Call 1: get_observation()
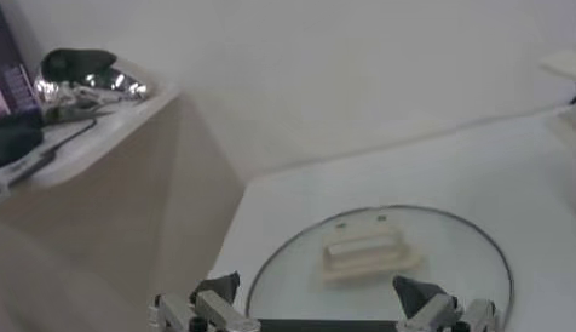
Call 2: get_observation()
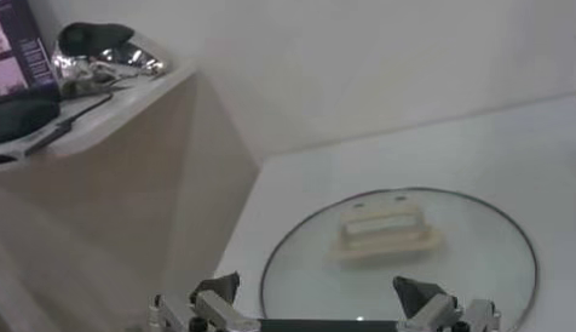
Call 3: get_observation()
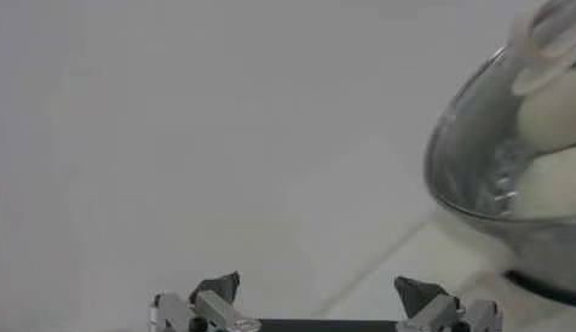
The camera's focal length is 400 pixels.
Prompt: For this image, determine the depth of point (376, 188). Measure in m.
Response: 0.644

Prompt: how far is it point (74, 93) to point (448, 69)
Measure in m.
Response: 0.551

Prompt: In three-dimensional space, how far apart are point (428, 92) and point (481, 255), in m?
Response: 0.250

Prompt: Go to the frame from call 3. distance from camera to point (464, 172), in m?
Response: 0.352

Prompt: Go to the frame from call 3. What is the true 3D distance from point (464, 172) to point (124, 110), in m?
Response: 0.481

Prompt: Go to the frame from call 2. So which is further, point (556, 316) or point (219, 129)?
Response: point (219, 129)

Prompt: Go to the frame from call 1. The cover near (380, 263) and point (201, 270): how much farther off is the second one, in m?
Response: 0.514

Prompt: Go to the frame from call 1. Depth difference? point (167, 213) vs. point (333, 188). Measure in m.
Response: 0.217

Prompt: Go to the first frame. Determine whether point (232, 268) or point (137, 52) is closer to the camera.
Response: point (232, 268)

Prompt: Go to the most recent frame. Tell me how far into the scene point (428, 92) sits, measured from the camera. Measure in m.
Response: 0.603

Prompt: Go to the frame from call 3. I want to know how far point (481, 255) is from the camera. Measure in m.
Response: 0.513

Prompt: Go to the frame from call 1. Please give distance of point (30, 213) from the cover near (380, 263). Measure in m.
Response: 0.837

